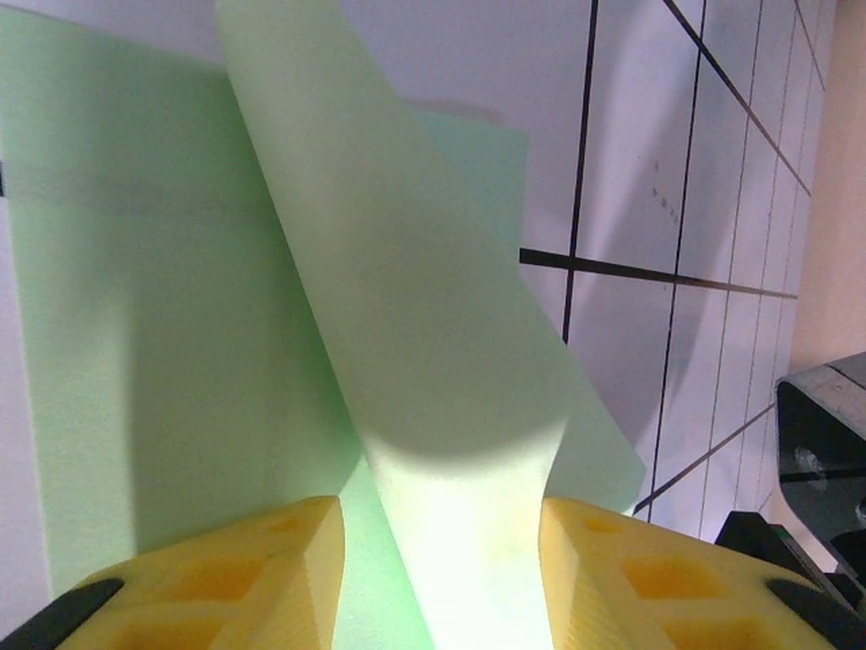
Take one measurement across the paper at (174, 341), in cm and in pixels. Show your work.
Physical size ≈ 4.0 cm
Edges: (30, 393), (304, 296)
Size in the image = √((304 − 30)² + (393 − 296)²) = 291 px
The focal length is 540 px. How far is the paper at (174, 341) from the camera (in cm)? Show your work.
Distance = focal length × physical size / size in the image = 540 × 4.0 / 291 = 7.4 cm
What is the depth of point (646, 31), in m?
0.183
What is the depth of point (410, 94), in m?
0.103
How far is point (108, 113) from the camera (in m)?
0.065
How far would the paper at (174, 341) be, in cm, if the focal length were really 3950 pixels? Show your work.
Distance = focal length × physical size / size in the image = 3950 × 4.0 / 291 = 54.3 cm
